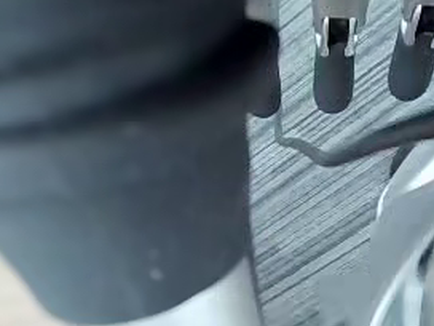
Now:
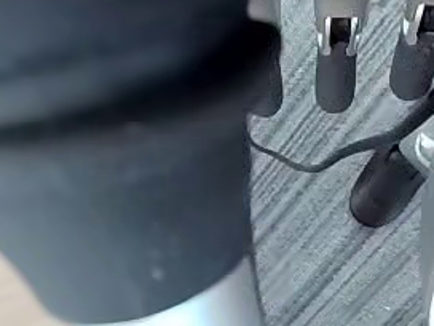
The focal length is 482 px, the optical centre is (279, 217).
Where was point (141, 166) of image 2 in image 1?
on the gripper
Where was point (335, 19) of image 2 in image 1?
on the gripper
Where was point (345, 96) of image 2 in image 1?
on the gripper
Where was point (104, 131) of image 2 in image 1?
on the gripper
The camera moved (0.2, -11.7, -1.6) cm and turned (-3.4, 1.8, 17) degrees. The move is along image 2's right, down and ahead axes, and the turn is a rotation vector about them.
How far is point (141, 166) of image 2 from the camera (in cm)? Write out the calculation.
Same point in image 1: it moves with the camera, so can't triangulate
Depth ~ 5.0 cm
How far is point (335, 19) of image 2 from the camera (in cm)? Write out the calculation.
Same point in image 1: it moves with the camera, so can't triangulate
Depth ~ 16.1 cm
